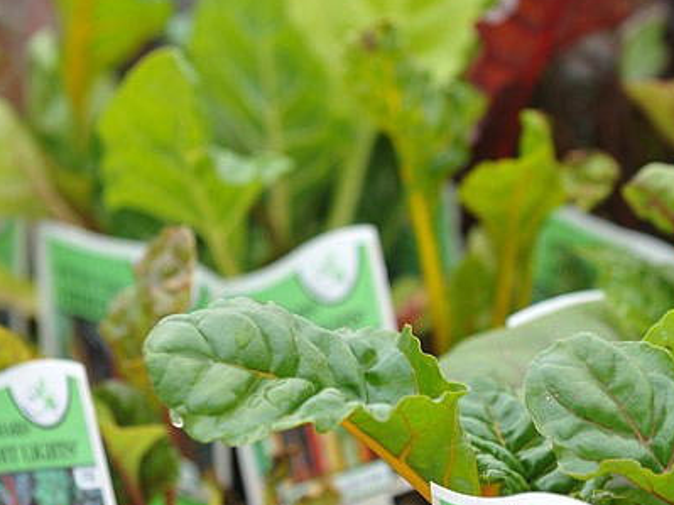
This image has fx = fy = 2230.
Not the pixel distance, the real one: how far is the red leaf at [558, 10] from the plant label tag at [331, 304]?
Roughly 13.2 centimeters in a straight line.
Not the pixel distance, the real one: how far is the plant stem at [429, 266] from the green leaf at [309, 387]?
Roughly 16.4 centimeters in a straight line.
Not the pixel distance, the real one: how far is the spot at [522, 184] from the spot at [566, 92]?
Roughly 10.4 centimeters in a straight line.
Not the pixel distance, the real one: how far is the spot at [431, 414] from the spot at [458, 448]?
Roughly 1.7 centimeters in a straight line.
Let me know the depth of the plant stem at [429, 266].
Approximately 74.0 centimeters.
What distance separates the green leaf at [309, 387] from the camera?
Somewhere near 58.2 centimeters.
